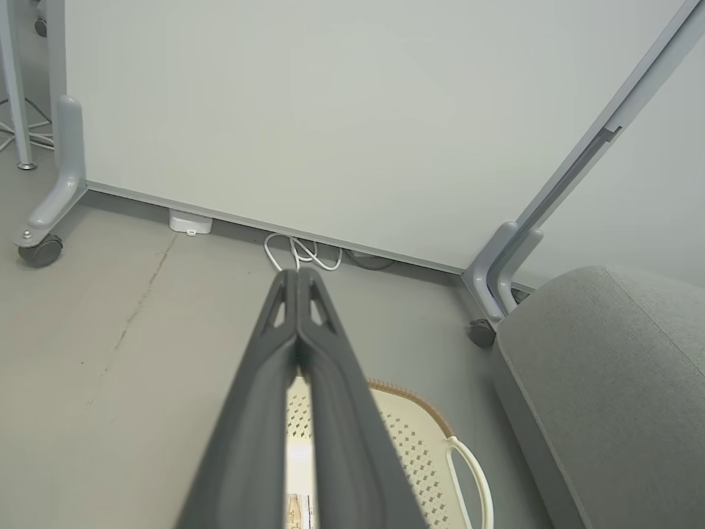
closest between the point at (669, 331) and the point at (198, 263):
point at (669, 331)
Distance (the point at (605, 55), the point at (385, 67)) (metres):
0.397
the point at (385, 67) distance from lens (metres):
0.623
